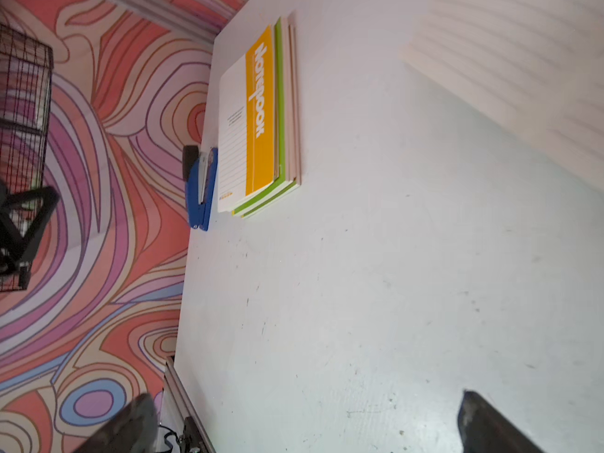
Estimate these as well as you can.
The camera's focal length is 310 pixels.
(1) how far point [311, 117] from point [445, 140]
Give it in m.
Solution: 0.183
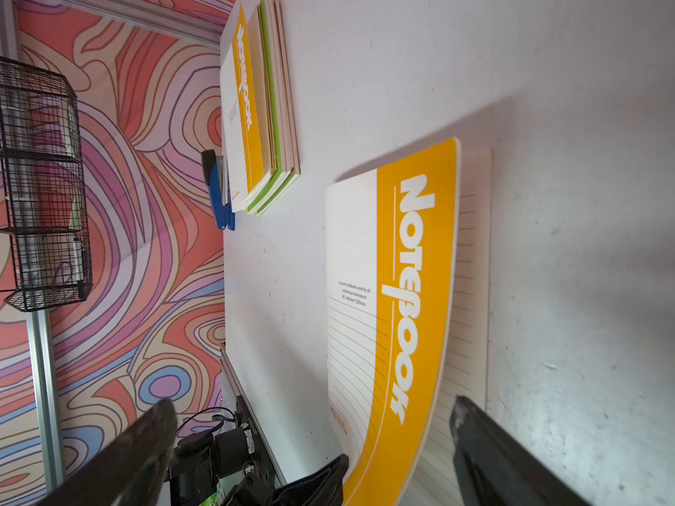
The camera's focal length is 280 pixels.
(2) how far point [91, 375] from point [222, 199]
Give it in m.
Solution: 0.491
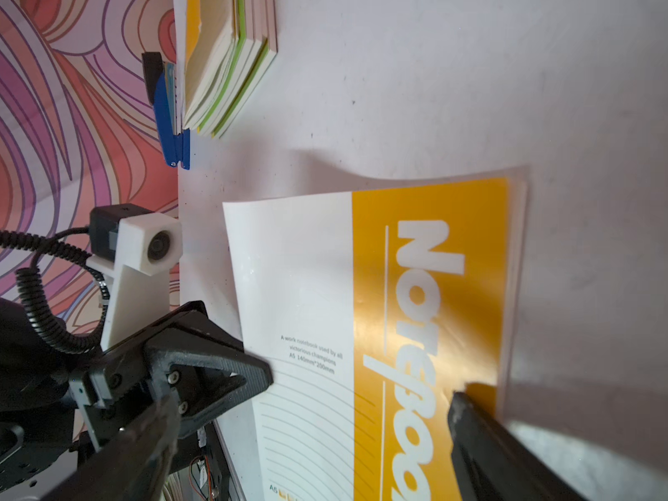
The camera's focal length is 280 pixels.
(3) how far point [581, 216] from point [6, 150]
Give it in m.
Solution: 0.715
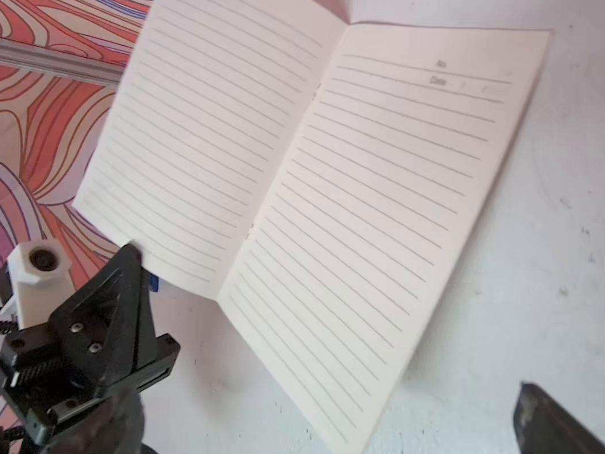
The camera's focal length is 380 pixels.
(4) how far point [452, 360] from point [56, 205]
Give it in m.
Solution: 0.811
